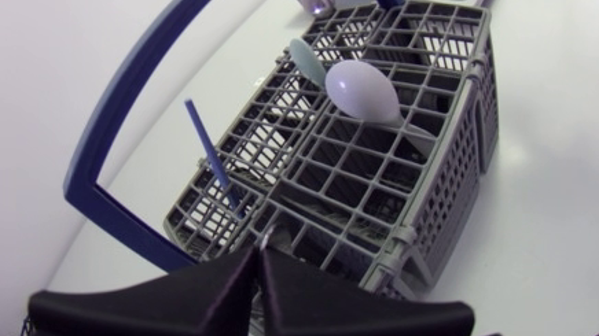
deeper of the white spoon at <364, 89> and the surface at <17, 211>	the surface at <17, 211>
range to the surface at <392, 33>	0.180 meters
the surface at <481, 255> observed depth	0.192 meters
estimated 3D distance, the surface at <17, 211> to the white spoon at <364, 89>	0.738 meters
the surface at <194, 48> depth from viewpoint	0.659 meters
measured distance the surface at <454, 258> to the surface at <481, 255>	0.021 meters
